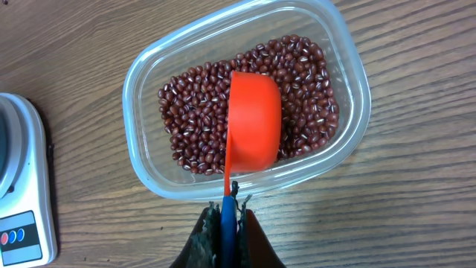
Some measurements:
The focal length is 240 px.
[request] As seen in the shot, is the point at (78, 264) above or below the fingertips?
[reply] The point at (78, 264) appears below the fingertips in the shot.
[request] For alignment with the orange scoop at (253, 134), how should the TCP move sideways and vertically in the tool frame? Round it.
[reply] 1 cm right and 2 cm up, roughly.
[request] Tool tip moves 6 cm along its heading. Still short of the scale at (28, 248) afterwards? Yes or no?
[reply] Yes
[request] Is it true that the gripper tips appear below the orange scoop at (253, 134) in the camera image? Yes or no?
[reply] Yes.
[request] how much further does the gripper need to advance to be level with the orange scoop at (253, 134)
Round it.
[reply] 4 cm forward.
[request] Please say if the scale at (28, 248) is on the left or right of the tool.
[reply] Left!
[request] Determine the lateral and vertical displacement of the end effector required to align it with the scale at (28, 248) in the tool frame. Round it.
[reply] It's 24 cm left and 16 cm down.
